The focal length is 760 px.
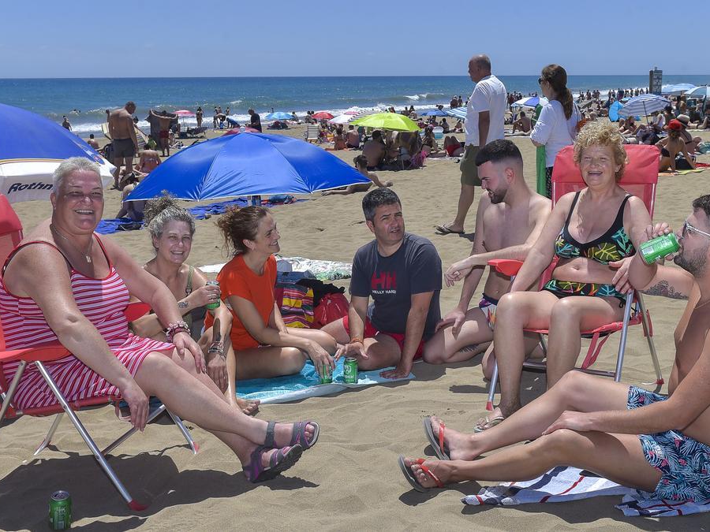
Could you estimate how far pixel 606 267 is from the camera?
3.69m

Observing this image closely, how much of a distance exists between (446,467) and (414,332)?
1.47 m

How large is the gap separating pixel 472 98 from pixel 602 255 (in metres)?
4.03

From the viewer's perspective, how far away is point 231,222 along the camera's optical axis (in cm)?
411

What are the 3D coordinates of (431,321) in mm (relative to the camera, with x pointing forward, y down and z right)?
(4431, 321, 442)

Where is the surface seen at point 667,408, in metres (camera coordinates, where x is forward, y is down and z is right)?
(2.41, 0.45, 0.99)

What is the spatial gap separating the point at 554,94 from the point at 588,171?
9.80 ft

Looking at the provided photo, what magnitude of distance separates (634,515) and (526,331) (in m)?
1.32

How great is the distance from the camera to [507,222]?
444cm

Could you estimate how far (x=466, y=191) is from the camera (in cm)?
782

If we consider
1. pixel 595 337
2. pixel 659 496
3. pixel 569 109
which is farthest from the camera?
pixel 569 109

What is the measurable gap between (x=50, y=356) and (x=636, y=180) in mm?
3304

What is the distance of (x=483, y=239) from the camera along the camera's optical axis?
15.0ft

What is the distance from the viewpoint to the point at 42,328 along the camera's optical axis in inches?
120

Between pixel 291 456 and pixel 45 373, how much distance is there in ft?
3.19

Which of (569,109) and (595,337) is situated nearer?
(595,337)

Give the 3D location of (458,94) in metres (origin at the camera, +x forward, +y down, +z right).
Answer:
(73.91, -16.66, 10.05)

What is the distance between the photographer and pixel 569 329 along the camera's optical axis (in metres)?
3.33

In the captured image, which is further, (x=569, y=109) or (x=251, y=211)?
(x=569, y=109)

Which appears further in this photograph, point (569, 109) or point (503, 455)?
point (569, 109)

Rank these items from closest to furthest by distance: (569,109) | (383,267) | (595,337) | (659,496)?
(659,496) → (595,337) → (383,267) → (569,109)

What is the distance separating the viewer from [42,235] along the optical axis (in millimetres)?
2981

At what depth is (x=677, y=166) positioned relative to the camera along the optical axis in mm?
12587
